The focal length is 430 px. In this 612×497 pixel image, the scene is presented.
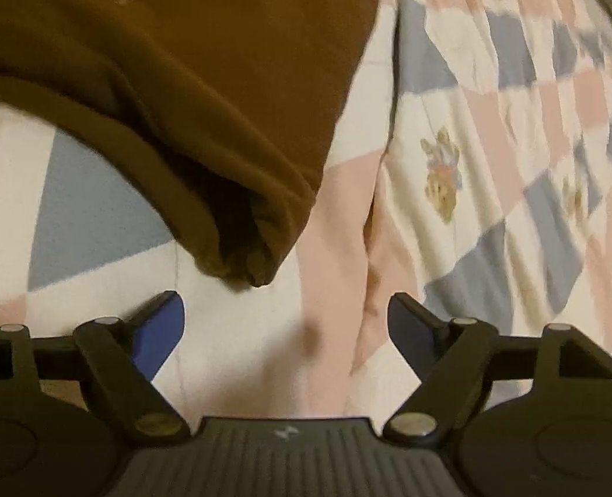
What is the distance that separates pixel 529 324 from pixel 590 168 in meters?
0.47

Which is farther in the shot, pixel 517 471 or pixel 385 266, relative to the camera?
pixel 385 266

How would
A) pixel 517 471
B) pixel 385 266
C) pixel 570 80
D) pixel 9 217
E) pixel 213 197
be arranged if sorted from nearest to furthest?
pixel 517 471 → pixel 9 217 → pixel 213 197 → pixel 385 266 → pixel 570 80

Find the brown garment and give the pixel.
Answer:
(156, 27)

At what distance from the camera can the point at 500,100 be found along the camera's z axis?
479mm

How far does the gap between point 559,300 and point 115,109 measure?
432mm

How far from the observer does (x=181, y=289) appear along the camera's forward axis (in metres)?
0.17

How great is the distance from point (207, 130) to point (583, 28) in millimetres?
1105

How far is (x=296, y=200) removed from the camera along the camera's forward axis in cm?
17.9

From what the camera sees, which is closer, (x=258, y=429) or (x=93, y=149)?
(x=258, y=429)

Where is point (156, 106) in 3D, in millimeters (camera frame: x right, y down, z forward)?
(-60, -55, 157)

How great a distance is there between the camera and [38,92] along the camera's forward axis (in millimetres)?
142

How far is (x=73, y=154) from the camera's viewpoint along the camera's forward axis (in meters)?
0.15

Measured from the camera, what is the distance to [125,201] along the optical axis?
6.44 inches

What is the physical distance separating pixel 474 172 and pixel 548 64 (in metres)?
0.45

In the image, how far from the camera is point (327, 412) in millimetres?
204

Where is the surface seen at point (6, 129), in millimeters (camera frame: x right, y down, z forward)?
(-118, -44, 136)

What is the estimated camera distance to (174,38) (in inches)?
7.45
